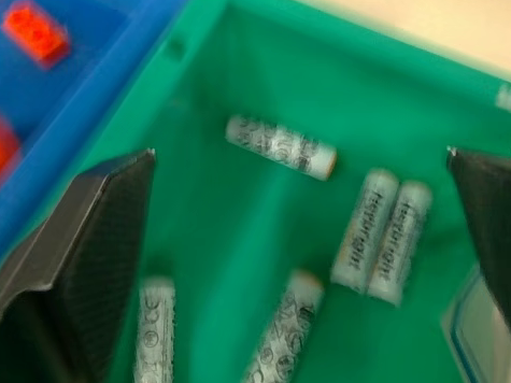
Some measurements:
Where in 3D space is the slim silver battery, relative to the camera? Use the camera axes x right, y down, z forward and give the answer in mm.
(49, 49, 168)
